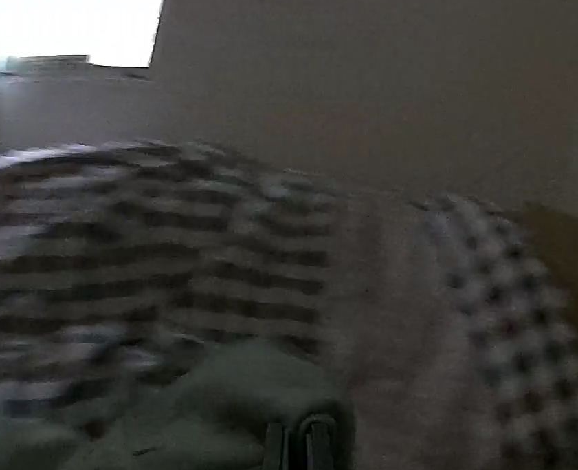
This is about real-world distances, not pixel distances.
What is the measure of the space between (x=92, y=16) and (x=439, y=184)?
105.3cm

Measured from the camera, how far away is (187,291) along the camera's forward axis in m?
0.58

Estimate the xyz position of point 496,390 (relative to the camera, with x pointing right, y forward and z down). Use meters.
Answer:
(0.252, 0.440, 0.177)

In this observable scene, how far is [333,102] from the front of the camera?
99.3 centimetres

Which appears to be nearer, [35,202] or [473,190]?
[35,202]

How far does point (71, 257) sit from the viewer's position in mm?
543

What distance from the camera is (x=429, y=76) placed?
99.6 centimetres

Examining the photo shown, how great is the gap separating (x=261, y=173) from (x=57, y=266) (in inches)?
15.60

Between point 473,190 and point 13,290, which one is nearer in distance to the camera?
point 13,290

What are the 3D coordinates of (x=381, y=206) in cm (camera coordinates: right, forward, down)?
(16.3, 74.9, -5.4)

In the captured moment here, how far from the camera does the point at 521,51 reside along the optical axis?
39.19 inches

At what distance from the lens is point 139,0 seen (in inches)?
39.05

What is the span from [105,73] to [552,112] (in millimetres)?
1216

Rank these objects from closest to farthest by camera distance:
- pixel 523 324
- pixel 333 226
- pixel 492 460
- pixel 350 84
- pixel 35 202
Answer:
pixel 492 460 < pixel 523 324 < pixel 35 202 < pixel 333 226 < pixel 350 84

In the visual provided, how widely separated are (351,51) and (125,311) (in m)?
0.79

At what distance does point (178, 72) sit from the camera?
3.106 feet

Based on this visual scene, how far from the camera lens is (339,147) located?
1015 millimetres

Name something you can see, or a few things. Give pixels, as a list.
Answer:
- grey-green garment (249, 392)
